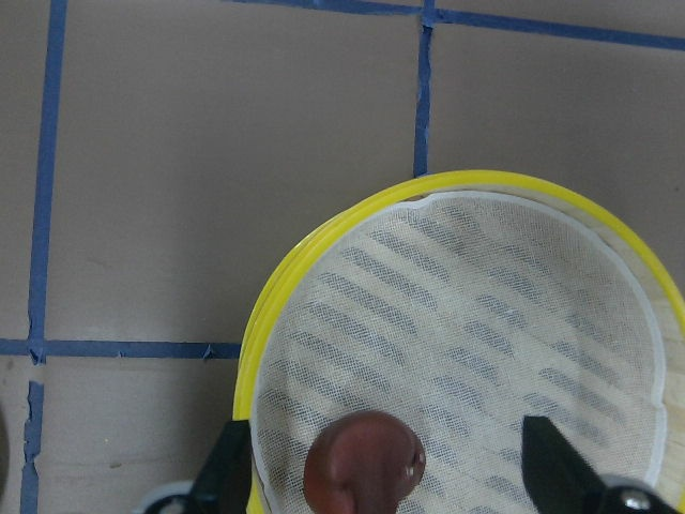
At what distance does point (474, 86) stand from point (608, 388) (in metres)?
0.218

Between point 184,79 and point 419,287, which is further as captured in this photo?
point 184,79

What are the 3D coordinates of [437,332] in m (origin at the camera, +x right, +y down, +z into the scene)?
(0.048, 0.038, 0.258)

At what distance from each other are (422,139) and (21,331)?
0.290 meters

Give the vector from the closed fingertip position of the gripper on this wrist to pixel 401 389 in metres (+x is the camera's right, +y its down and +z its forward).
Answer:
(0.016, 0.009, 0.093)

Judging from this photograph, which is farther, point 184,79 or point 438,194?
point 184,79

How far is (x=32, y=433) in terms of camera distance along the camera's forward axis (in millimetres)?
309

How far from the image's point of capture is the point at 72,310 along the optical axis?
31.5cm

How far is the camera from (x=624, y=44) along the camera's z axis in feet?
1.218

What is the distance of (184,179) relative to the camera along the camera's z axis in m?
0.327

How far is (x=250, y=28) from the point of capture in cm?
33.6

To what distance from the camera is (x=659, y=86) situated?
1.227ft

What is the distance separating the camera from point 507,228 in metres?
0.258

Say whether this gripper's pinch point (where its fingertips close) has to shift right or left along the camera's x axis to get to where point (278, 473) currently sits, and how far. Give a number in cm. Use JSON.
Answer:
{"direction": "left", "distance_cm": 4.5}

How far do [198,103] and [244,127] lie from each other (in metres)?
0.034

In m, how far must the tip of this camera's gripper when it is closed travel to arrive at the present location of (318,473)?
0.084

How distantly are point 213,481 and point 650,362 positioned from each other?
0.241 m

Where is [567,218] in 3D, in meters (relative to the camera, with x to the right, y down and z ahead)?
(0.114, -0.021, 0.254)

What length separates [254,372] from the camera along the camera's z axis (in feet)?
0.776

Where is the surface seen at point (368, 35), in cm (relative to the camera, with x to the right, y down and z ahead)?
(1.6, -15.6, 34.6)

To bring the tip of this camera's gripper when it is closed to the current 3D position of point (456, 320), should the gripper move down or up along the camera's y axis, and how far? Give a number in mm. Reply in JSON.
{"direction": "up", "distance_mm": 25}

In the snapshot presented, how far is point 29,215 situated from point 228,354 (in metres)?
0.154

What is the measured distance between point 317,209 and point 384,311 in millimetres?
110

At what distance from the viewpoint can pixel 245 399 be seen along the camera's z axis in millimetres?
238

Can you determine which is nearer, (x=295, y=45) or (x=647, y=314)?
(x=647, y=314)
